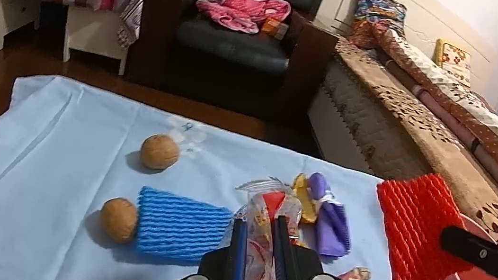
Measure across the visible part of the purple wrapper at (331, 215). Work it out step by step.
Actual span ≈ 3.1 cm
Edge pixels: (316, 218), (346, 214)
Span in pixels = sqrt((346 - 316)^2 + (218 - 214)^2) = 30 px
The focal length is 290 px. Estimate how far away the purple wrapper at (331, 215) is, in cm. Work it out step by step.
Depth = focal length * actual span / span in pixels = 290 * 3.1 / 30 = 30.0 cm
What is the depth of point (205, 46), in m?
1.21
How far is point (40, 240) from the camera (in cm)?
17.1
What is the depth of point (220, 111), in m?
1.41
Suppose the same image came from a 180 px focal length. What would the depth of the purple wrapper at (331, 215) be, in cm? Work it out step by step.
Depth = focal length * actual span / span in pixels = 180 * 3.1 / 30 = 18.6 cm
